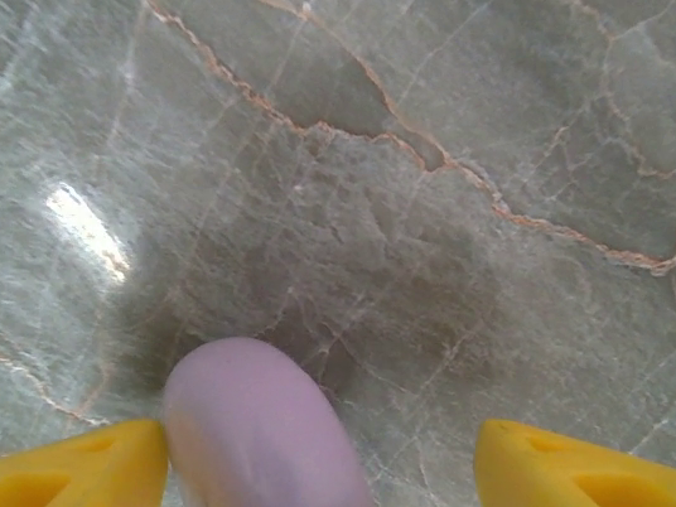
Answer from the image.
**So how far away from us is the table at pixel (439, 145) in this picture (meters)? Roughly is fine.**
0.09 m.

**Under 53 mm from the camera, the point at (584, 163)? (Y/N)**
N.

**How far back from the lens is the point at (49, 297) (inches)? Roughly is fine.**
4 in.

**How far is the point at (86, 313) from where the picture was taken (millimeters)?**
98 mm.

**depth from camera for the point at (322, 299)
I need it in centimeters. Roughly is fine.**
10 cm.

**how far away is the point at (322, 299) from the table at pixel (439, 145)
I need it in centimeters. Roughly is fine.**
4 cm.

